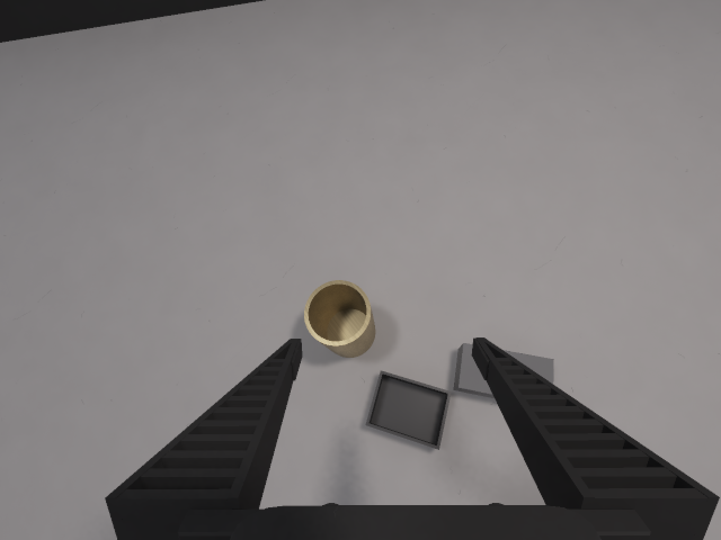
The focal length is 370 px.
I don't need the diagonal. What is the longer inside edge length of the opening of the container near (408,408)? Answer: about 7.3 cm
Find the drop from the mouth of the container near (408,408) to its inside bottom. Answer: about 2.6 cm
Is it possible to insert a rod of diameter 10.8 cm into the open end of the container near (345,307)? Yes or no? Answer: no
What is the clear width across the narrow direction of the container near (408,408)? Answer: about 5.3 cm
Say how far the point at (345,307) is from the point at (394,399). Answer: about 12.2 cm
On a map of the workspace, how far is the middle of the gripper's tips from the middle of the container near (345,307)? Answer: about 8.8 cm
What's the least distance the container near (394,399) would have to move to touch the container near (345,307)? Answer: about 3.0 cm
